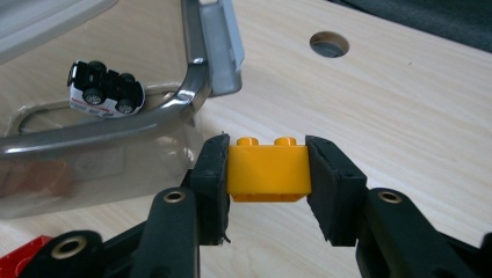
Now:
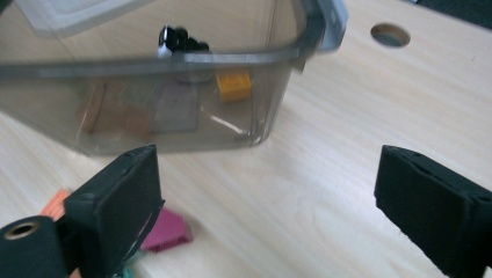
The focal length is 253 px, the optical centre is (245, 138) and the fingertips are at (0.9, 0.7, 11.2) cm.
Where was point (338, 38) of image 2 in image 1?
[236, 79]
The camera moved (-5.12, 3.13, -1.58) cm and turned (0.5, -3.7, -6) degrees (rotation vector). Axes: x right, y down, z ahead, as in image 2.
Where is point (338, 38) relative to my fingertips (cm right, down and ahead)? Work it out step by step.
In image 1: (236, 79)
Lens distortion: small
Without the rotation = (236, 79) rotated by (-0.5, 3.7, 6) degrees = (258, 82)
Disparity in x = 258 - 338 = -80 px
Pixels from centre = 258 - 245 = 13 px
Depth = (focal length × move right - pixels from centre × move ahead) / disparity = (253 × (-5.12) - 13 × (-1.58)) / (-80) = (-1295.36 - (-20.54)) / (-80) = -1274.82 / (-80) = 15.9 cm
Right of the camera = (x - centre x) × depth / focal length = (338 - 245) × 15.9 / 253 = 5.8 cm
Down from the camera = (y - centre y) × depth / focal length = (38 - 138) × 15.9 / 253 = -6.3 cm
From the fingertips = (right, down, depth) - fingertips = (5.8, -6.3, 15.9) - (0.9, 0.7, 11.2) = (4.9, -7.0, 4.7) cm
Between the fingers? no
